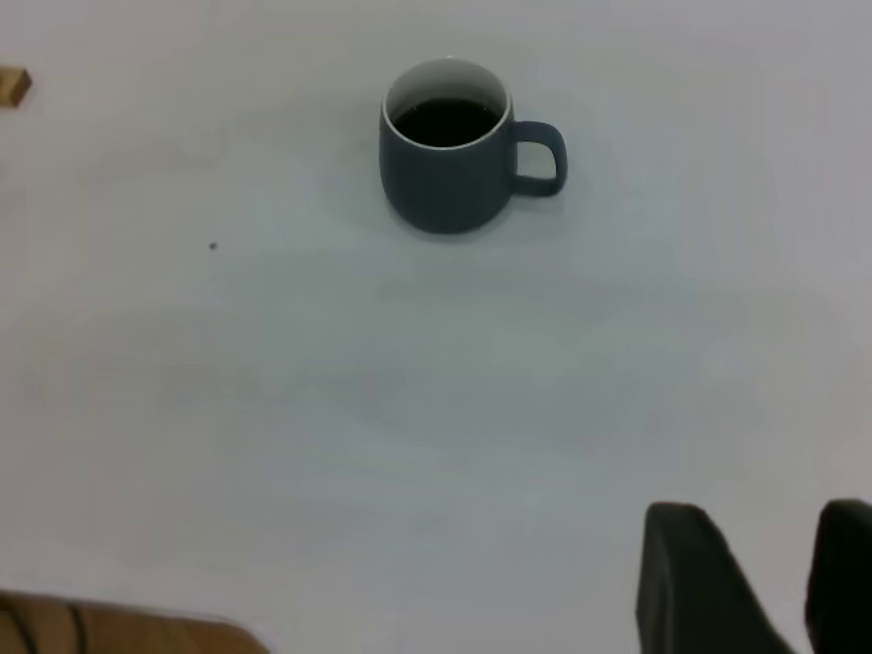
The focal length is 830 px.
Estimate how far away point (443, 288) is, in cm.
54.4
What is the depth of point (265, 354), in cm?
52.2
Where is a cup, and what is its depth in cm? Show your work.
Location: (448, 176)
Opposite edges: (429, 61), (495, 215)
Apparent size = √((495 - 429)² + (215 - 61)²) = 168 px
True size ≈ 10.9 cm
Distance = focal length · true size / apparent size = 830 · 10.9 / 168 = 53.9 cm
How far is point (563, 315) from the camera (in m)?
0.532
